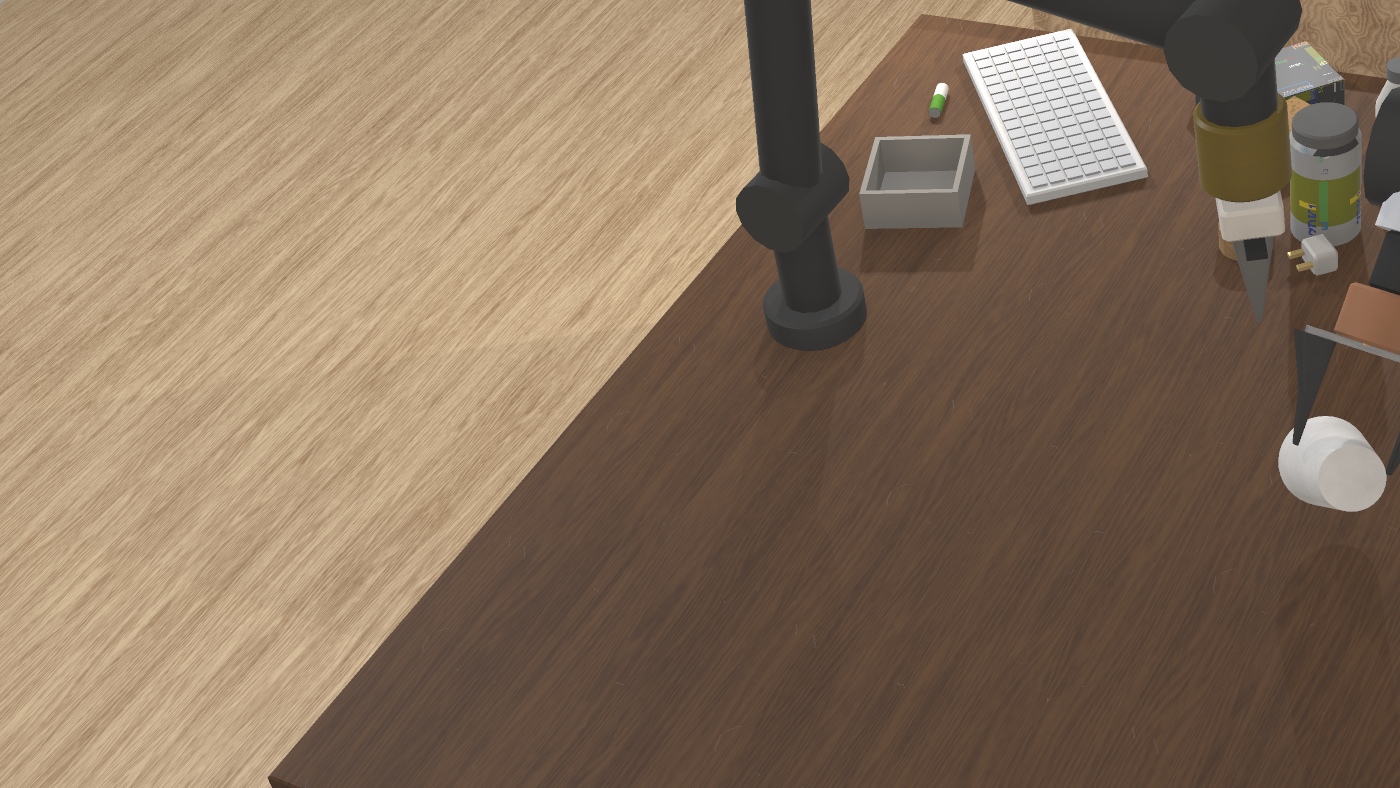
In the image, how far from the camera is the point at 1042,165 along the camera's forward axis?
2328mm

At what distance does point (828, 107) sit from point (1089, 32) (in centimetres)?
82.6

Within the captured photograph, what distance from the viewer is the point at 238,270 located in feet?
11.959

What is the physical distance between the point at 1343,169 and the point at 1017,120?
415 millimetres

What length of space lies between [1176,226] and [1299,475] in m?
0.476

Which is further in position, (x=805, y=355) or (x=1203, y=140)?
(x=805, y=355)

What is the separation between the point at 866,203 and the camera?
2307 millimetres

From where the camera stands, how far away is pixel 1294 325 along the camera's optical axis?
6.836 ft

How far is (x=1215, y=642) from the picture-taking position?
5.917 feet

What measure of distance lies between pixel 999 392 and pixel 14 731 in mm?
1519

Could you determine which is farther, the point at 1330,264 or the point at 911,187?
the point at 911,187

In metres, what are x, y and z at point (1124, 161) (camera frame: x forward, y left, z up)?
(2.306, -0.448, 0.245)

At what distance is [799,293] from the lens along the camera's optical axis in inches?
85.32

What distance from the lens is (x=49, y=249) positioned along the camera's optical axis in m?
3.806

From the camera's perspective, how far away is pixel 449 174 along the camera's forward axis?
3748mm

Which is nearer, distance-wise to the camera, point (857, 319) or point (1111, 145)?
point (857, 319)

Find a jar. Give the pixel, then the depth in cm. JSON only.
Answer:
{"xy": [1326, 173], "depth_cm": 209.8}

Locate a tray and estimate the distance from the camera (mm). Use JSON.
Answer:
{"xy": [917, 182], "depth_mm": 2371}

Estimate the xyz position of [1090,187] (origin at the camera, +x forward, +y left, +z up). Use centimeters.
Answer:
(230.1, -41.1, 21.7)
